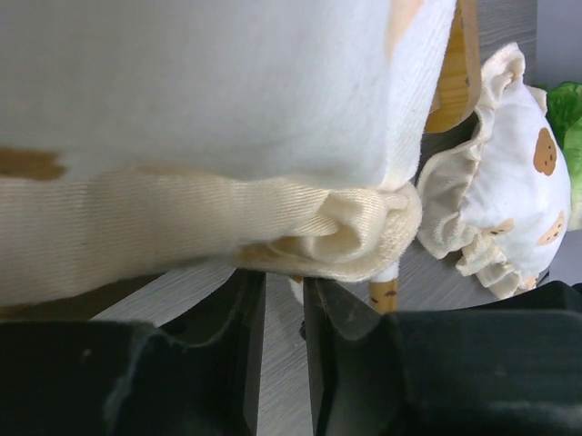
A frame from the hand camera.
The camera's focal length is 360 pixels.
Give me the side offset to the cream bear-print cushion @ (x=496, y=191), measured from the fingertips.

About 16.6 cm right, I think.

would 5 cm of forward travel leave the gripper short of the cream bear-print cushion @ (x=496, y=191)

Yes

